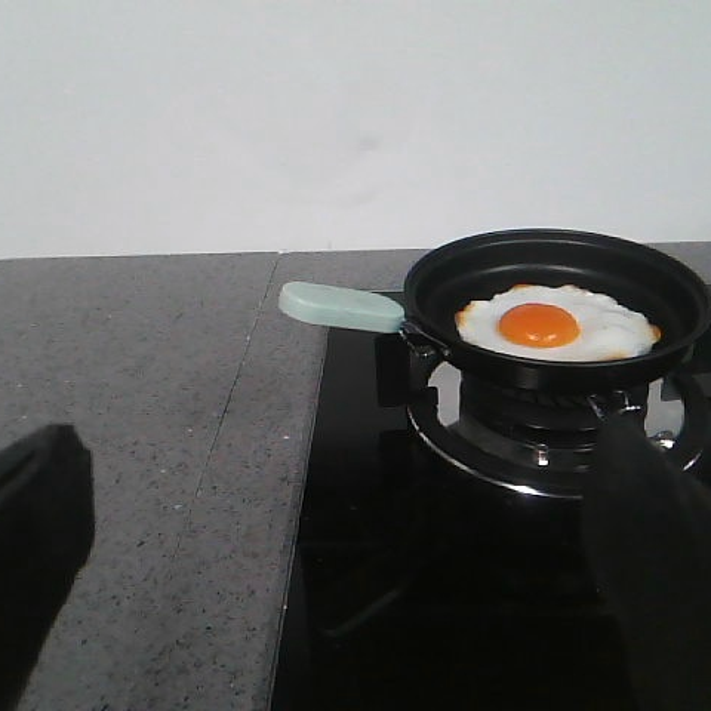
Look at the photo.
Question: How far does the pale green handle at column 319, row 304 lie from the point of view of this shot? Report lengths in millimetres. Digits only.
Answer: 338

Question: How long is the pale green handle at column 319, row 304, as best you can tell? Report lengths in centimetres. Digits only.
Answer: 6.3

